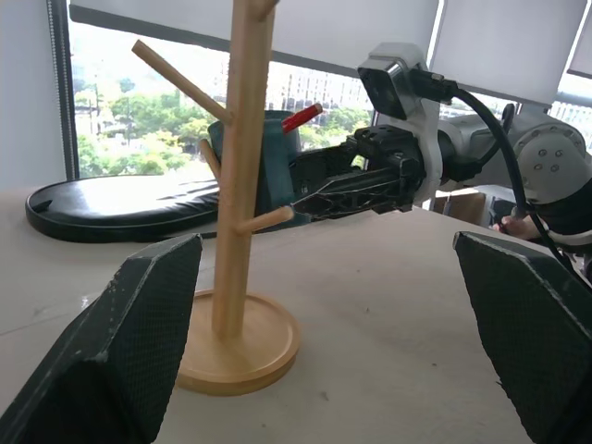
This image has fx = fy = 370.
I'd like the distance from the camera to the spot at pixel (408, 77). Give it in mm. Tell me briefly. -> 260 mm, roughly.
So which is further, the spot at pixel (42, 197) or the spot at pixel (520, 339)? Answer in a sentence. -> It's the spot at pixel (42, 197).
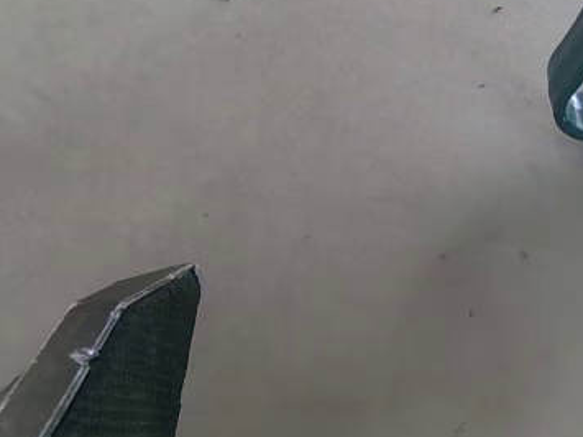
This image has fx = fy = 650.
I'd like the distance from the camera to the spot at pixel (429, 38). Give it in mm. Tell me briefly. -> 194 mm, roughly.
So which is further, the spot at pixel (174, 398) or the spot at pixel (184, 110)? Answer in a sentence. -> It's the spot at pixel (184, 110).
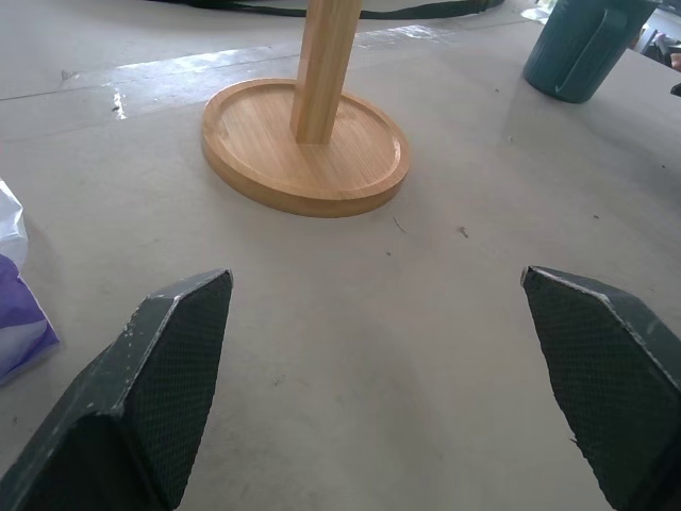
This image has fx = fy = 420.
I'd like the distance from the camera to the spot at pixel (369, 319). Give it in mm. Tell me briefly. -> 180 mm, roughly.
So which is further, the spot at pixel (628, 267) or the spot at pixel (642, 491)? Answer in a sentence. -> It's the spot at pixel (628, 267).
